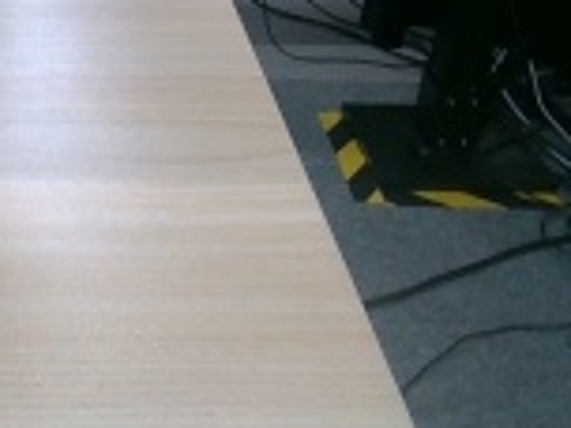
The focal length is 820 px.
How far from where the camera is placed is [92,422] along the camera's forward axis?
0.14m

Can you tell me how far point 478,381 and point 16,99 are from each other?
92.5cm

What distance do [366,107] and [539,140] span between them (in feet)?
1.06

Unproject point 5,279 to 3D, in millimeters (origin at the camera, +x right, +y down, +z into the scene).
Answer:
(-57, 14, 162)

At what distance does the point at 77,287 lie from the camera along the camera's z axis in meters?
0.16

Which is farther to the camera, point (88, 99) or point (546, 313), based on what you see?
point (546, 313)

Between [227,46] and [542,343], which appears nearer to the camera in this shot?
[227,46]

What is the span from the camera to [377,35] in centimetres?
137.1

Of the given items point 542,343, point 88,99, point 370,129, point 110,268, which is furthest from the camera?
point 370,129

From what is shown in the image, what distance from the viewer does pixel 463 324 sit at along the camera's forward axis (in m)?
1.16

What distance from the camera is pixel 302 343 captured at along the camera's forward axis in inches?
6.22

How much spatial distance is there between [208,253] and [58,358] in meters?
0.04

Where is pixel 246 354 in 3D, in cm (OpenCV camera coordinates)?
(-0.8, 2.6, 15.3)

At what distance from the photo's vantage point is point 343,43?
1700mm

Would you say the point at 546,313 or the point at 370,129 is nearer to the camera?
the point at 546,313

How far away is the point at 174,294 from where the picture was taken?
0.17 m

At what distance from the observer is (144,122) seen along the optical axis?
22.4cm

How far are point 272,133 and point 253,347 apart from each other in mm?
85

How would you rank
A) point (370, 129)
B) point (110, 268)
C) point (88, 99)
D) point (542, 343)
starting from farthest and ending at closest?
point (370, 129), point (542, 343), point (88, 99), point (110, 268)

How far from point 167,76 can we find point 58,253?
0.313 feet

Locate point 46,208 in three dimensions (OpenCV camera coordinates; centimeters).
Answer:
(-5.5, -0.1, 18.4)

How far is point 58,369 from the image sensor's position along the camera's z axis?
144mm

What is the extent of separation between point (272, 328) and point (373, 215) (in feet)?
3.91
